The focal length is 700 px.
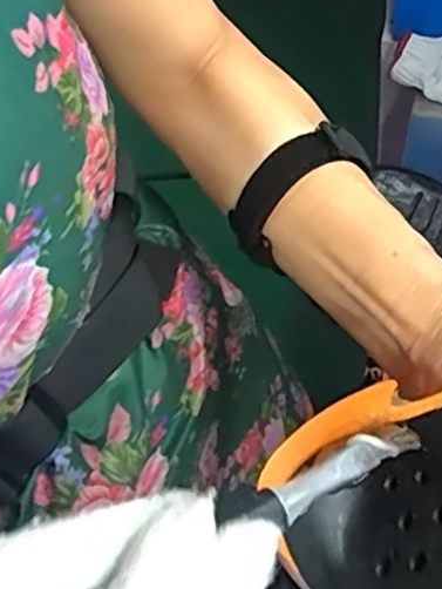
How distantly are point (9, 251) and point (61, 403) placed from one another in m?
0.14

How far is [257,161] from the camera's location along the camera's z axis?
0.34m

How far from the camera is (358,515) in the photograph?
27.0 centimetres

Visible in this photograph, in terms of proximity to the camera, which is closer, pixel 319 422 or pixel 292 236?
pixel 319 422

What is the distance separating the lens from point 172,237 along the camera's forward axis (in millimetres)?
414

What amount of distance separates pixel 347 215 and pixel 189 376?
146 mm

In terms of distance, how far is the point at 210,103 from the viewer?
356 millimetres

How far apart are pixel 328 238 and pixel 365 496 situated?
10.8cm

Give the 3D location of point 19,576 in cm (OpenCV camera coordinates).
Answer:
(-5.6, 7.7, 21.4)

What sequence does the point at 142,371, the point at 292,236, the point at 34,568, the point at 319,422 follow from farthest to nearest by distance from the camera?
1. the point at 142,371
2. the point at 292,236
3. the point at 319,422
4. the point at 34,568

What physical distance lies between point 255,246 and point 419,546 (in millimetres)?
162

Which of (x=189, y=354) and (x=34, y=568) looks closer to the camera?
(x=34, y=568)

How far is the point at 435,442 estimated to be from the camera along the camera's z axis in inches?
9.88

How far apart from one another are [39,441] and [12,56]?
18.8 cm

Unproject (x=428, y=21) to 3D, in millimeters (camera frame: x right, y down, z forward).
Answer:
(256, -335, 816)

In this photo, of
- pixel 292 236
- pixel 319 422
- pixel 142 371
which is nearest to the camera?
pixel 319 422

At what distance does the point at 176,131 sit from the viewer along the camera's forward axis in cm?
37.4

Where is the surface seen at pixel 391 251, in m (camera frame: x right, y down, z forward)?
(0.073, -0.019, 0.297)

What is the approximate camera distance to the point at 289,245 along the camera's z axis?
332 millimetres

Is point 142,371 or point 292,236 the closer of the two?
point 292,236

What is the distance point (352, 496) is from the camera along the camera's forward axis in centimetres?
27.3

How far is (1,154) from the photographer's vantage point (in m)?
0.20

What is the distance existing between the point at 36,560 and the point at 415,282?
0.17 metres
